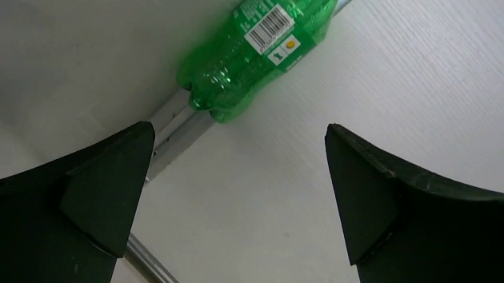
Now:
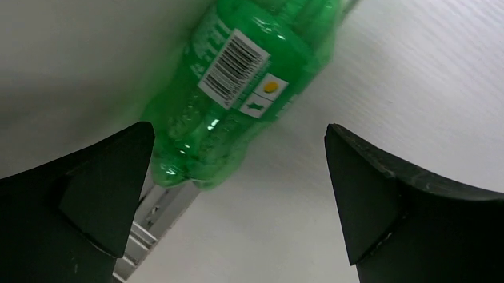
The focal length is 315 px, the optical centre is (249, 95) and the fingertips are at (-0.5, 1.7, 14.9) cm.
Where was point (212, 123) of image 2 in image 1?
[247, 61]
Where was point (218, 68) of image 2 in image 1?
[260, 26]
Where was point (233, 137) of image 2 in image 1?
[256, 77]
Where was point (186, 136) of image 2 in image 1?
[222, 70]
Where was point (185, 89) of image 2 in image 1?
[232, 39]
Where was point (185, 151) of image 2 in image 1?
[216, 82]
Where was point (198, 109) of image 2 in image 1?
[238, 52]
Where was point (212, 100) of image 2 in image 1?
[251, 47]
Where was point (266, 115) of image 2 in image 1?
[282, 65]
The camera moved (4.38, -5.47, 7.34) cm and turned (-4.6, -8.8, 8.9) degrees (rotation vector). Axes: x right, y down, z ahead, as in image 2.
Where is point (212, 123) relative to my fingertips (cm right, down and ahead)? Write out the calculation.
In image 1: (247, 61)
Lens distortion: small
Corrected for the turn = (247, 61) rotated by (4.6, 8.8, -8.9) degrees = (288, 32)
Disparity in y = 32 − 123 = -91 px
Pixels from centre = 32 − 95 = -63 px
Depth = (focal length × move down − pixels from centre × move ahead) / disparity = (315 × (-5.47) − (-63) × 7.34) / (-91) = (-1723.05 − (-462.42)) / (-91) = -1260.63 / (-91) = 13.9 cm
Right of the camera = (x − centre x) × depth / focal length = (212 − 249) × 13.9 / 315 = -1.6 cm
Down from the camera = (y − centre y) × depth / focal length = (123 − 95) × 13.9 / 315 = 1.2 cm
Offset = (right, down, depth) − fingertips = (-1.6, 1.2, 13.9) − (-0.5, 1.7, 14.9) = (-1.1, -0.5, -1.0) cm
Between the fingers? maybe
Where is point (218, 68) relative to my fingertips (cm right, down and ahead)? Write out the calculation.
In image 1: (260, 26)
Lens distortion: small
Corrected for the turn = (260, 26) rotated by (4.6, 8.8, -8.9) degrees = (296, -7)
Disparity in x = 296 − 218 = 78 px
Pixels from centre = 296 − 249 = 47 px
Depth = (focal length × move right − pixels from centre × move ahead) / disparity = (315 × 4.38 − 47 × 7.34) / 78 = (1379.7 − 344.98) / 78 = 1034.72 / 78 = 13.3 cm
Right of the camera = (x − centre x) × depth / focal length = (218 − 249) × 13.3 / 315 = -1.3 cm
Down from the camera = (y − centre y) × depth / focal length = (68 − 95) × 13.3 / 315 = -1.1 cm
Offset = (right, down, depth) − fingertips = (-1.3, -1.1, 13.3) − (-0.5, 1.7, 14.9) = (-0.8, -2.8, -1.6) cm
Between the fingers? no
